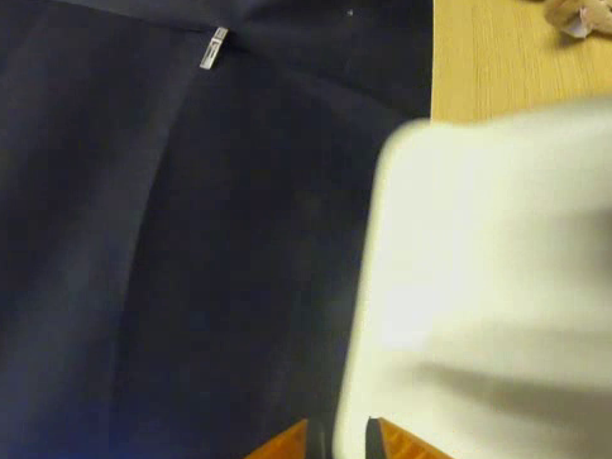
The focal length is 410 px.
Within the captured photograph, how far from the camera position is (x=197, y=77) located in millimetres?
736

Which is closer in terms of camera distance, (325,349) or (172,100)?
(172,100)

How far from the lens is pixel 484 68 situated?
0.428 m

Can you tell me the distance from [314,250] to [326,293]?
10.1 centimetres

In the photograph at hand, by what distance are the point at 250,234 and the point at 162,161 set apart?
22.3 centimetres

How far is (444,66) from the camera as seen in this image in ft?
1.622

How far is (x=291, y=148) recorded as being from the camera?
2.638 feet

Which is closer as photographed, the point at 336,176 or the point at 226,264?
the point at 226,264

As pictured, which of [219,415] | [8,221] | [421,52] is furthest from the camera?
[421,52]

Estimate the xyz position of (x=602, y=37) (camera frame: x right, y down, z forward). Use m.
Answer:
(0.275, -0.221, 0.280)

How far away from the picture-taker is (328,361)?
31.43 inches

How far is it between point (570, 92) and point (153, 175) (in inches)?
25.16

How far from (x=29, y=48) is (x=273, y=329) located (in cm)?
78.4

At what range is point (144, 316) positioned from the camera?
655mm

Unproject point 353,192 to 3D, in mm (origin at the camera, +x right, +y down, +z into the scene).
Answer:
(97, -87, 848)

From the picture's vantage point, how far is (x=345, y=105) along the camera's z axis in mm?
856

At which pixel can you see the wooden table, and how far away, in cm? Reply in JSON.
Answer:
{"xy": [508, 63], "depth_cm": 39.4}

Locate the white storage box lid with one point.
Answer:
(597, 291)

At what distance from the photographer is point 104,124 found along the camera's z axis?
0.652 metres
